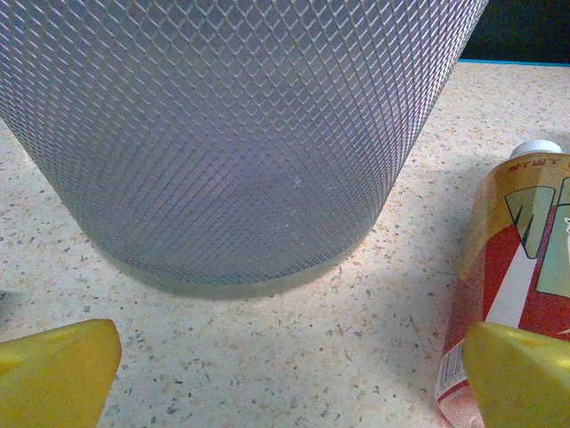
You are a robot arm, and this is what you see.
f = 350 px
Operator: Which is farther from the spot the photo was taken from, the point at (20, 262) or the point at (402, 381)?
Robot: The point at (20, 262).
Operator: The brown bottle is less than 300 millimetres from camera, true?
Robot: Yes.
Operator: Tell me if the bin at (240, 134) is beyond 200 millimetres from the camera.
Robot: No.
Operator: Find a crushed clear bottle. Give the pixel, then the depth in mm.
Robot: Not found.
